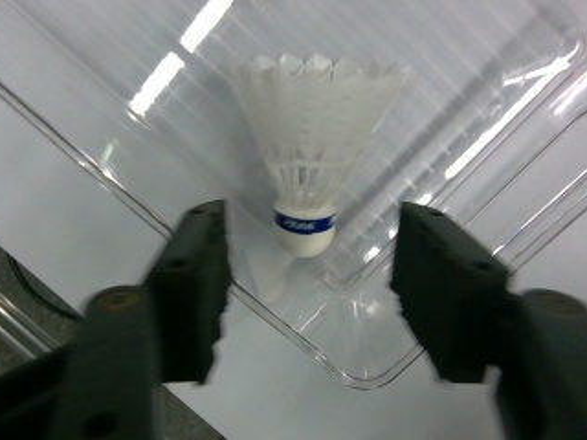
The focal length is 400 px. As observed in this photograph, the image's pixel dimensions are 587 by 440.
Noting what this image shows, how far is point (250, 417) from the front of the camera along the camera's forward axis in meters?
0.21

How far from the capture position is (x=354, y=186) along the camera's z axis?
182 millimetres

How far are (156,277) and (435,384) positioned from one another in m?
0.18

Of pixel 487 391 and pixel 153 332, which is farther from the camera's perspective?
pixel 487 391

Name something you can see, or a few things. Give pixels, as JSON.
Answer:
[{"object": "clear plastic tray", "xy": [116, 186]}, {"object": "white feather shuttlecock", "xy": [314, 138]}]

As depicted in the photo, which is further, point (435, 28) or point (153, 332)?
point (435, 28)

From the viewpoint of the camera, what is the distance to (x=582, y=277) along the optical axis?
0.19m

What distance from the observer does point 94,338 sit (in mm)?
60

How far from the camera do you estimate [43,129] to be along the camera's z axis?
0.586ft

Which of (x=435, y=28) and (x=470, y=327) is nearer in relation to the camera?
(x=470, y=327)

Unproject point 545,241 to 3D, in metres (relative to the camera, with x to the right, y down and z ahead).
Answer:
(0.116, 0.010, 0.188)

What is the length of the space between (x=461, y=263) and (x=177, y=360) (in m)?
0.06

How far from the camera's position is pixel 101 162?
182mm

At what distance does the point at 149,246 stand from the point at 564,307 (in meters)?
0.17

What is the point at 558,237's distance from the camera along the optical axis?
188 mm

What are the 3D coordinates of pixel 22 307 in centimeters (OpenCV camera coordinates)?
(-57.0, 18.3, 80.6)

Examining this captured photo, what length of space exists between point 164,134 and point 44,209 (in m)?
0.07

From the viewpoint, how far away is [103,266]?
19.3 cm
